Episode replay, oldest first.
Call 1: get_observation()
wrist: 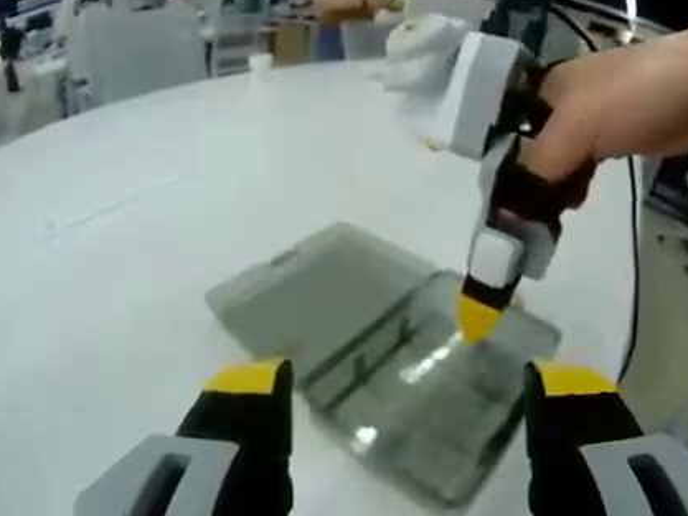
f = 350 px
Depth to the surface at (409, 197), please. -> Approximately 18.2 in
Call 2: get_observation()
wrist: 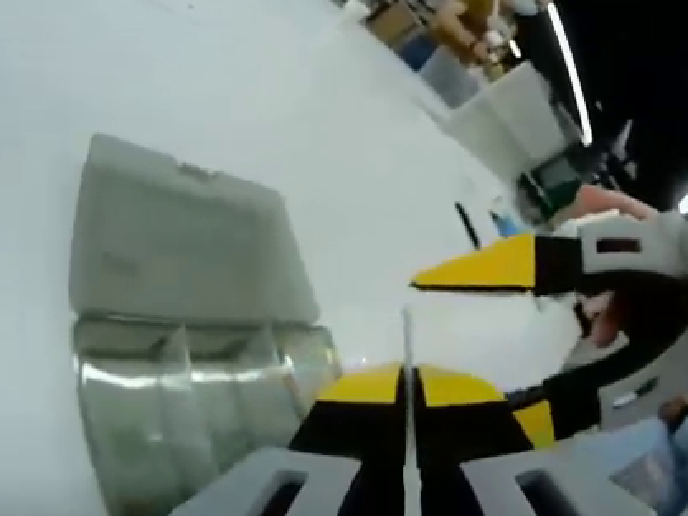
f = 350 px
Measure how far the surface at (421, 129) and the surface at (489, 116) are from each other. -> Approximately 16.0 in
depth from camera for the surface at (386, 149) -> Approximately 23.6 in
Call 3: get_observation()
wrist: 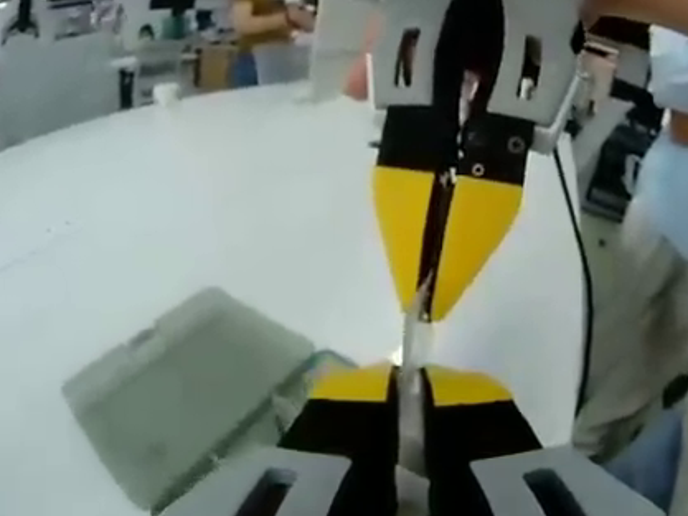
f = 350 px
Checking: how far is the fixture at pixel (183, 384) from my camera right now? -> Approximately 8.6 in
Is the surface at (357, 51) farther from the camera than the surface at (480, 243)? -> Yes
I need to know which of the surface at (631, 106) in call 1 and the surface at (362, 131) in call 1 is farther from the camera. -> The surface at (362, 131) in call 1
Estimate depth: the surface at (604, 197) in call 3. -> Approximately 93.4 in
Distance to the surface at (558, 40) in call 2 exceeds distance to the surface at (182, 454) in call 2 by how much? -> Approximately 123.3 in
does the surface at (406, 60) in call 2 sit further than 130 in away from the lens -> No
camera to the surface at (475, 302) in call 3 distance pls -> Approximately 13.5 in
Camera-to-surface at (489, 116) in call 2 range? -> Approximately 42.5 in
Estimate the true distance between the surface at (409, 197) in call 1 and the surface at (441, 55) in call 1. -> Approximately 12.6 in
